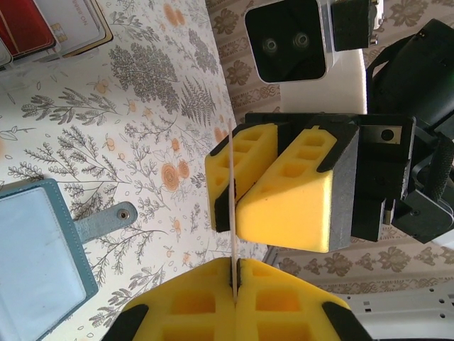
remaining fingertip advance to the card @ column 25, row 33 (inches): 4.9
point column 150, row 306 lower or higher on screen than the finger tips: lower
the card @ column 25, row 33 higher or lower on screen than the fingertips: higher
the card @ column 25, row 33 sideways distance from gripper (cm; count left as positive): 13.2
